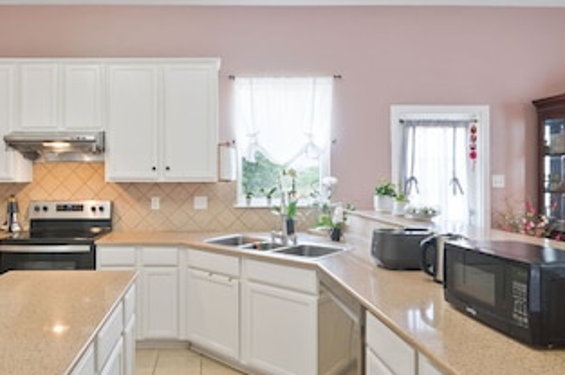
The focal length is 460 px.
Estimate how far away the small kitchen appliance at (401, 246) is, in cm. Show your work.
Edges: (371, 234), (432, 234)
Actual size ~ 30.0 cm
Size in the image = 432 - 371 = 61 px
Depth = focal length * actual size / size in the image = 460 * 30.0 / 61 = 226.2 cm
